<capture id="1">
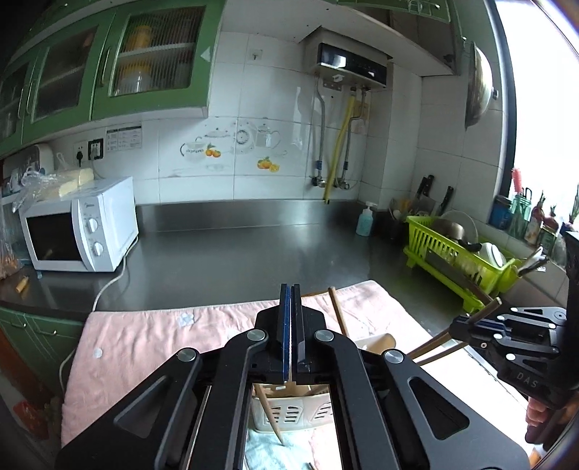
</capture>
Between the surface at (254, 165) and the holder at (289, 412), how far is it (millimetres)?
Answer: approximately 893 millimetres
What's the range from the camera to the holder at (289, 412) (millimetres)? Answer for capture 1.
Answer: approximately 196 millimetres
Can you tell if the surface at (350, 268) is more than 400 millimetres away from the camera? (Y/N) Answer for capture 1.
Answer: Y
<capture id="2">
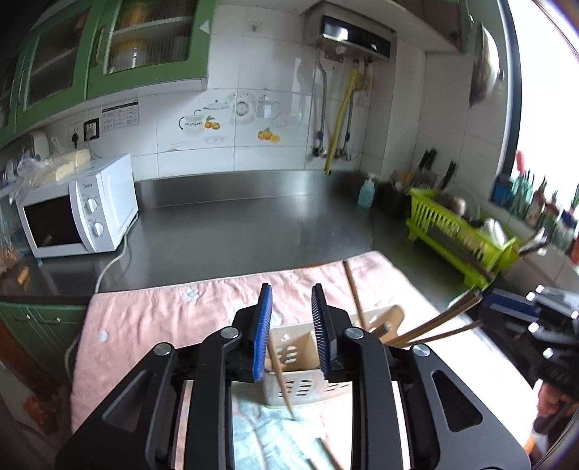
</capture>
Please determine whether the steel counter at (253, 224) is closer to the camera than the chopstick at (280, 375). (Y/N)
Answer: N
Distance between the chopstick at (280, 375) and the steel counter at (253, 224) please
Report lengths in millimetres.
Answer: approximately 614 millimetres
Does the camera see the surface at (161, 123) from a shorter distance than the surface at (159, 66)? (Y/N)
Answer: N
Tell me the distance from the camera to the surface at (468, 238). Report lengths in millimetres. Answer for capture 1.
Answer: approximately 669 millimetres
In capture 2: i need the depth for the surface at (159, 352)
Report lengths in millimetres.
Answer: approximately 64 millimetres
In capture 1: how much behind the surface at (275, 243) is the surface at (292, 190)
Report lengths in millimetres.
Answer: approximately 174 millimetres
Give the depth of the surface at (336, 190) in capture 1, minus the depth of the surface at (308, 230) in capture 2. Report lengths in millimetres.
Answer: 336 millimetres
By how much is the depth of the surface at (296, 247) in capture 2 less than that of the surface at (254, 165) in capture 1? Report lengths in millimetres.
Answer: 260 millimetres
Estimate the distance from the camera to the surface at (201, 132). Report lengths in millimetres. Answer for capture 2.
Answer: approximately 775 millimetres
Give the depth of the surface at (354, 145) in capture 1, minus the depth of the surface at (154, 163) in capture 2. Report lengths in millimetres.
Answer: 260 millimetres
